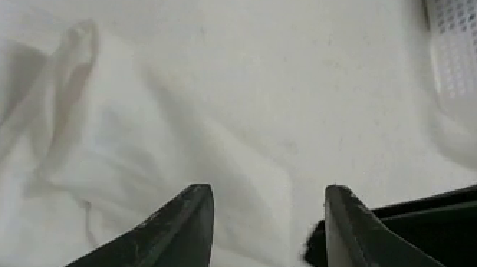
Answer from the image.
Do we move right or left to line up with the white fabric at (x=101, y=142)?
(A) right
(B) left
(B)
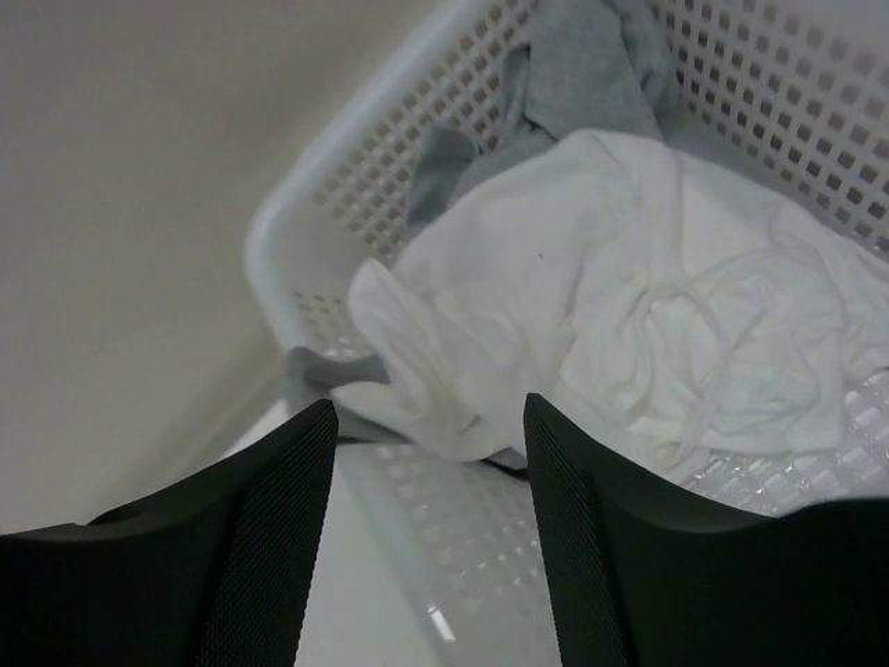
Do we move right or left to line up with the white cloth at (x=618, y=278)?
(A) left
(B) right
(B)
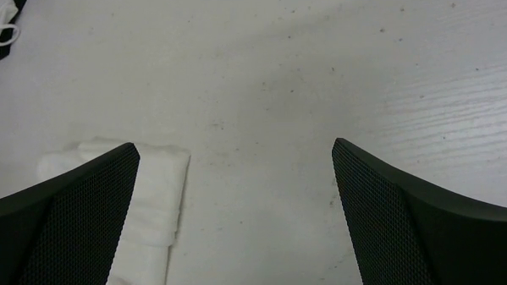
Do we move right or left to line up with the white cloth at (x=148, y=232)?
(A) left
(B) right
(A)
